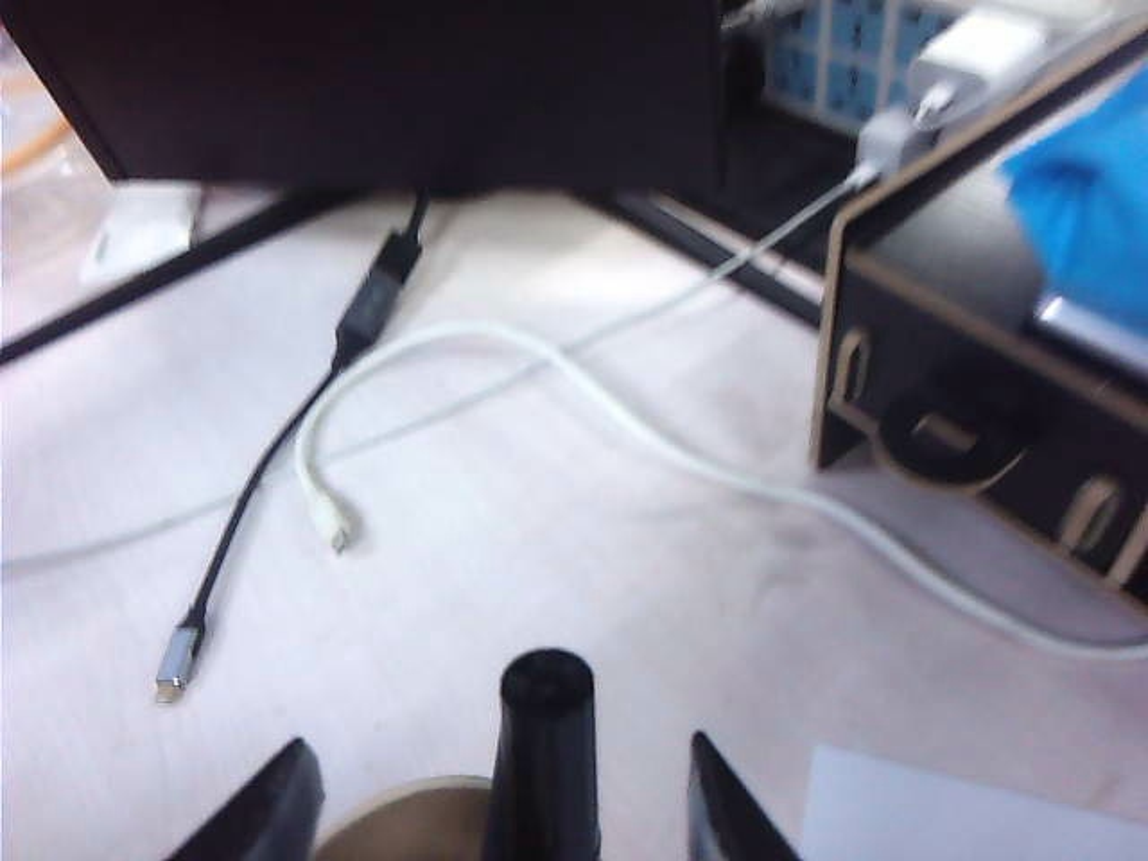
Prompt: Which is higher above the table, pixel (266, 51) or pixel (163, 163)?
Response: pixel (266, 51)

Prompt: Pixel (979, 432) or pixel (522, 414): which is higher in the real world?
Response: pixel (979, 432)

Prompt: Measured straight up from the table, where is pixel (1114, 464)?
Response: about 86 mm

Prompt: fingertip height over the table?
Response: about 172 mm

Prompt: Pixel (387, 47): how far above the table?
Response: about 119 mm

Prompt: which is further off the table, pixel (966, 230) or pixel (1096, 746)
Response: pixel (966, 230)

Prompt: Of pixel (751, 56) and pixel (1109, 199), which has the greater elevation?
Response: pixel (1109, 199)

